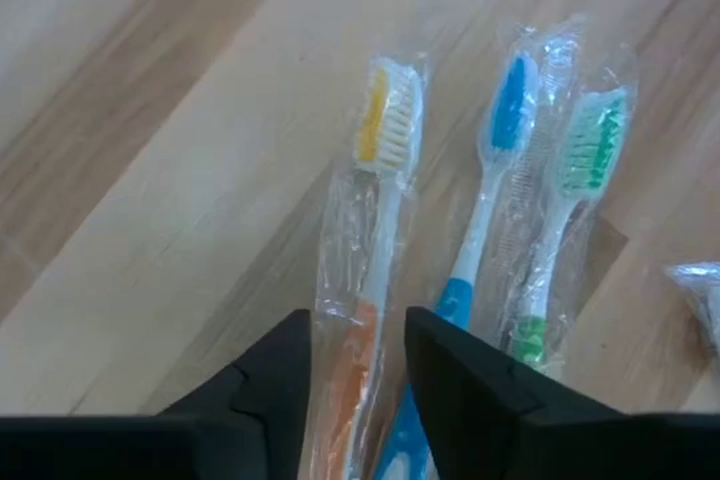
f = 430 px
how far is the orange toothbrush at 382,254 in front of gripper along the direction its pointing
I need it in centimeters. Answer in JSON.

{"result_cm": 2}

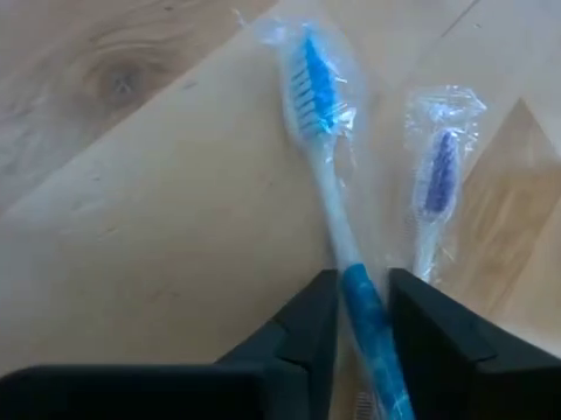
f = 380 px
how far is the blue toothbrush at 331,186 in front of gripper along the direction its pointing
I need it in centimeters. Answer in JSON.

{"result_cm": 1}

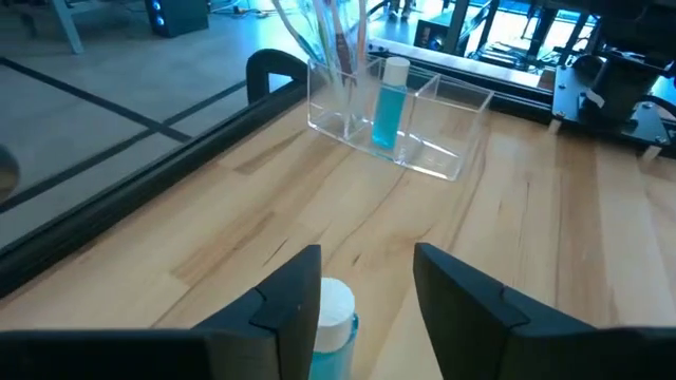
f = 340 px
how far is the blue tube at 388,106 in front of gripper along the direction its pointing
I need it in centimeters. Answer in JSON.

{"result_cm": 26}

